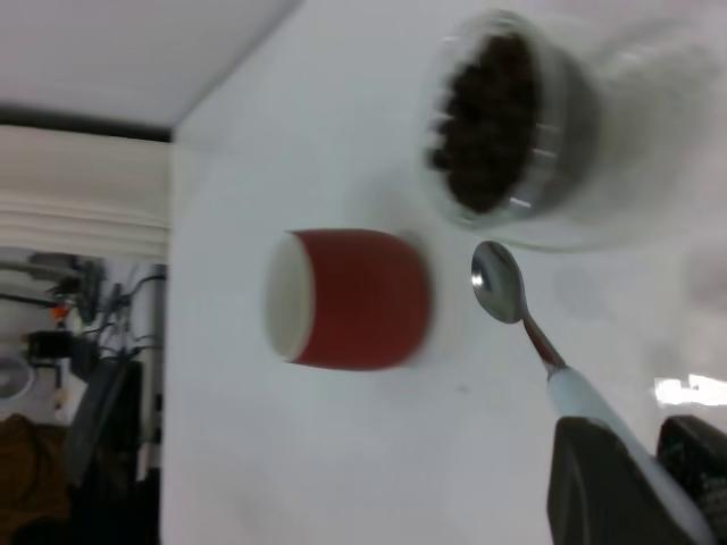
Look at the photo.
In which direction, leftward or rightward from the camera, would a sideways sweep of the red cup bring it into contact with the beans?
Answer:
rightward
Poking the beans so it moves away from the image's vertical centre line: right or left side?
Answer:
left
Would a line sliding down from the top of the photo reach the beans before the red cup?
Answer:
yes
